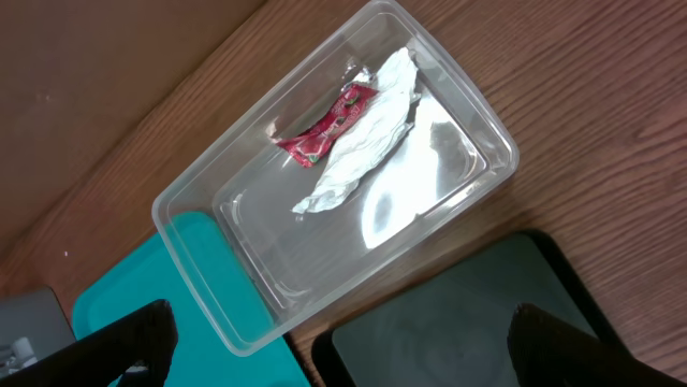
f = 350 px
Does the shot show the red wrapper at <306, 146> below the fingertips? no
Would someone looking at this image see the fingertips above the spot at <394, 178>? no
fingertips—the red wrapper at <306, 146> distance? 12.1 in
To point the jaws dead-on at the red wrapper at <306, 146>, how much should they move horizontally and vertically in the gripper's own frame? left by 1.6 in / down by 1.7 in
